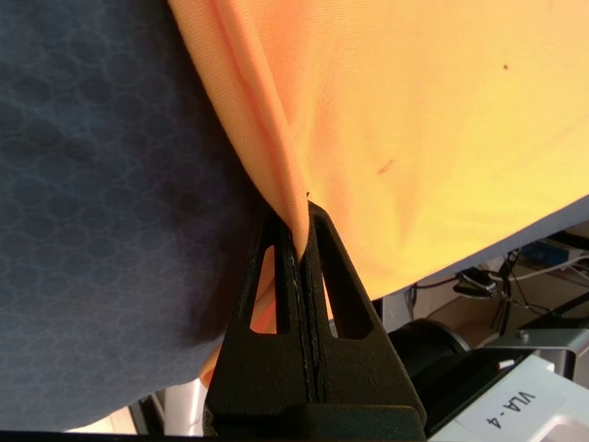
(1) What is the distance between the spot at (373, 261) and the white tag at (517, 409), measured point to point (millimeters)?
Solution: Approx. 323 mm
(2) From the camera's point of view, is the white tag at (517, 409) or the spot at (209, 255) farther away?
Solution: The white tag at (517, 409)
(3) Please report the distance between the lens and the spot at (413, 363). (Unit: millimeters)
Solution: Approx. 476 mm
